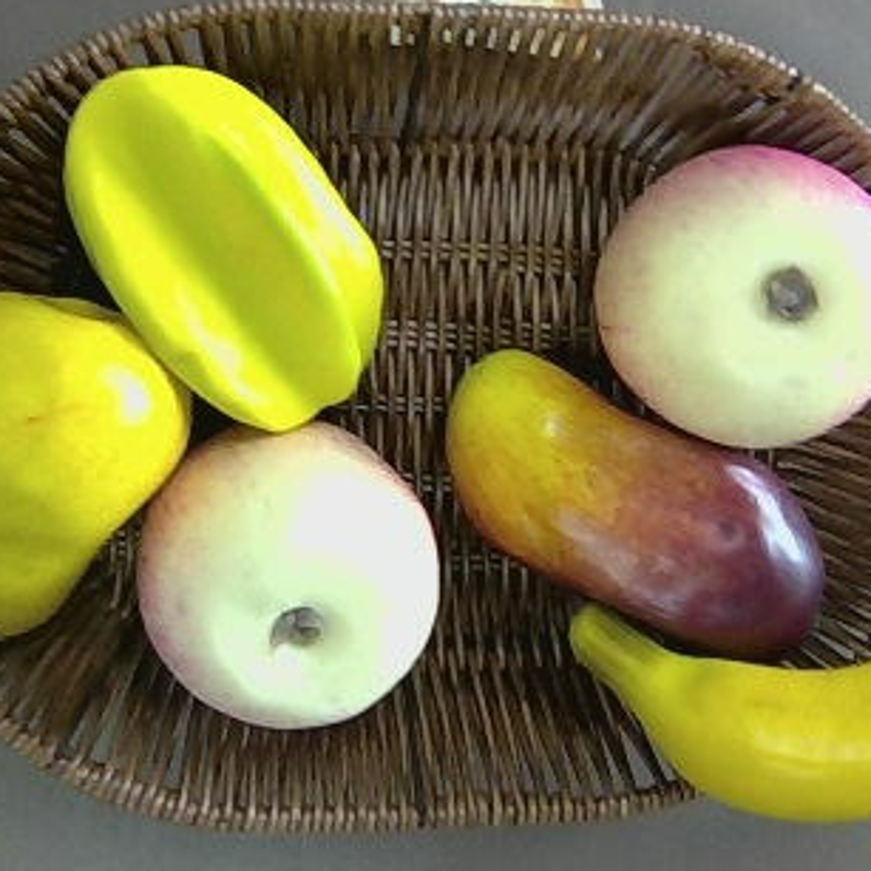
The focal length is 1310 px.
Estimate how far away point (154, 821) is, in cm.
41.0
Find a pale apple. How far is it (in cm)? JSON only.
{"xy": [753, 293], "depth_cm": 33.0}
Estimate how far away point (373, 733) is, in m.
0.388
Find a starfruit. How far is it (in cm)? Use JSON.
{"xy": [217, 228], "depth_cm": 32.3}
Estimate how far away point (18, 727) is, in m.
0.359
